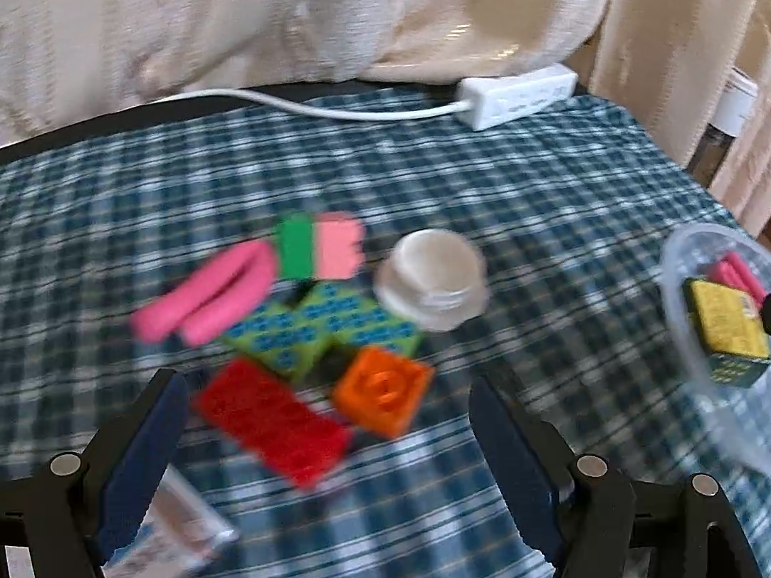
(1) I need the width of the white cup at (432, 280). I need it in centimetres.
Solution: Looks like 6.4 cm.
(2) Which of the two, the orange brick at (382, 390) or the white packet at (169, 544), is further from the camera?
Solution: It's the orange brick.
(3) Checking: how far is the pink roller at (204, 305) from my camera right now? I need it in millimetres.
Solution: Close to 209 mm.
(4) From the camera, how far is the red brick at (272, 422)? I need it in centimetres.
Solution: It's 17.4 cm away.
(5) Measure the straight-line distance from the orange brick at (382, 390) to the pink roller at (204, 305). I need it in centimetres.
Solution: They're about 9.5 cm apart.
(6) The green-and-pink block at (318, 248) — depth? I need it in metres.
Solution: Maybe 0.231 m.
